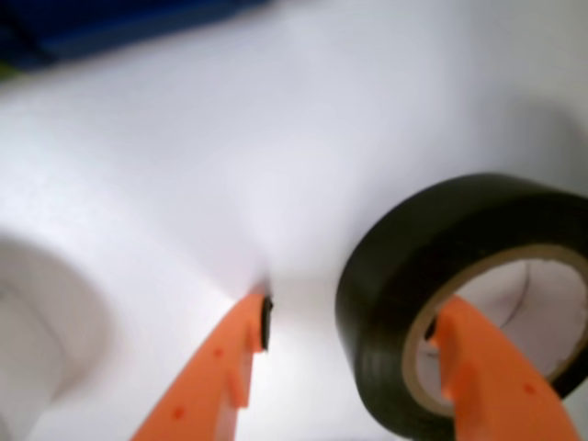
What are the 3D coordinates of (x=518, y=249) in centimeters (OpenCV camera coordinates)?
(3.5, 0.4, 5.2)

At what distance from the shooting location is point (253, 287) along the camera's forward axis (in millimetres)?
65

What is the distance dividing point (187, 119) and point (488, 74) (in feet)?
0.169

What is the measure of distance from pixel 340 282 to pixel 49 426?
0.080 meters

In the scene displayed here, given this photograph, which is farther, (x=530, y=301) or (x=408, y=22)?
(x=530, y=301)

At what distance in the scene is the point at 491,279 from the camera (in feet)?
0.239

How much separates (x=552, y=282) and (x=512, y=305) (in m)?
0.011

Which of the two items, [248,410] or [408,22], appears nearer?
[408,22]

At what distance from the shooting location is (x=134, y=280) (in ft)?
0.202

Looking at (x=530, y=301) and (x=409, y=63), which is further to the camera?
(x=530, y=301)

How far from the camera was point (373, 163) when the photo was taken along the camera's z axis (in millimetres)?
58

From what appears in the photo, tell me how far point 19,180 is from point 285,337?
0.190 feet

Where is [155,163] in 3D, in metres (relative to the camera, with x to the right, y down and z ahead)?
(-0.025, -0.011, 0.053)

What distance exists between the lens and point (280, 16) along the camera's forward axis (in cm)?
4.7

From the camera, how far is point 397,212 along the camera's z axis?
0.197ft

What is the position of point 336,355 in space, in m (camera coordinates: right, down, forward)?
(0.008, 0.031, 0.076)

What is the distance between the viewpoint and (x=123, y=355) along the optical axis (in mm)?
69

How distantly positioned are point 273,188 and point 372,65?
0.026 metres

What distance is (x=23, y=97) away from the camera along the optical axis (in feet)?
0.155

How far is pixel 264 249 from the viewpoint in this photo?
0.203 feet

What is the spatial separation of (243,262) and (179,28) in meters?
0.041
